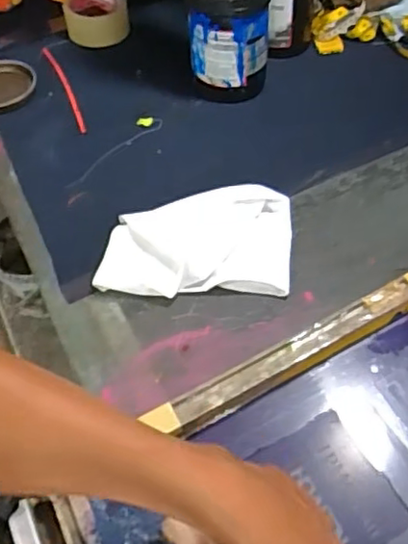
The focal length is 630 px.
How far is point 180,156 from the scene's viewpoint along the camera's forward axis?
0.770m

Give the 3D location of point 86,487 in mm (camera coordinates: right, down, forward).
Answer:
(-63, 115, 364)

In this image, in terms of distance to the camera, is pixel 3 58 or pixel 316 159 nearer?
pixel 316 159

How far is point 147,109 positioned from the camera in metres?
0.826

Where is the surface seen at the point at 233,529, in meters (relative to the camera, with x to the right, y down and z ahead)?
(0.017, 0.140, 0.368)

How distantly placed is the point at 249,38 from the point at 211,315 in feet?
1.170

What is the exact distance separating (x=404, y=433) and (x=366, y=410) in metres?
0.037

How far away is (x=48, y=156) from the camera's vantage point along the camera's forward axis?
77.0 centimetres

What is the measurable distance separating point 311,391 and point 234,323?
0.103 m

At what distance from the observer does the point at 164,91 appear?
2.783 feet

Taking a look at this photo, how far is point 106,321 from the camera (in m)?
0.654

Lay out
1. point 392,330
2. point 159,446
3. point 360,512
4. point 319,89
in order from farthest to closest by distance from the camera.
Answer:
1. point 319,89
2. point 392,330
3. point 360,512
4. point 159,446

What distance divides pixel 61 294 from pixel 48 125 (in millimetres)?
265

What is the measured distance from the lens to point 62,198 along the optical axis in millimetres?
744

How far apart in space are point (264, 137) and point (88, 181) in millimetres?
223

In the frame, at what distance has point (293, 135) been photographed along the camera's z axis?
0.775 m

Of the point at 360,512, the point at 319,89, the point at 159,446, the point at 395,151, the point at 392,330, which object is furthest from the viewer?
the point at 319,89

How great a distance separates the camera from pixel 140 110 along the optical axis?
0.828 metres

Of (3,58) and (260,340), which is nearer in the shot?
(260,340)

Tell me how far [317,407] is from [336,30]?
585mm

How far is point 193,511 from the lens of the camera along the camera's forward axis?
369 millimetres

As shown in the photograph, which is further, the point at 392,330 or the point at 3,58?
the point at 3,58

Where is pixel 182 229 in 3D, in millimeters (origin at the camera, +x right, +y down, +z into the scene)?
(-23, -48, 691)
